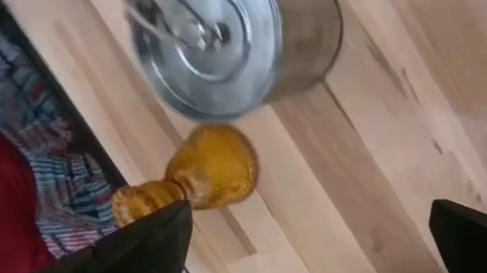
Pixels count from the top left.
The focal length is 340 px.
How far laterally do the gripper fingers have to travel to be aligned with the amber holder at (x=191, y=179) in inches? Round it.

left: 3 inches

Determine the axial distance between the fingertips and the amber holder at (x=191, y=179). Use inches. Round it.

4 inches

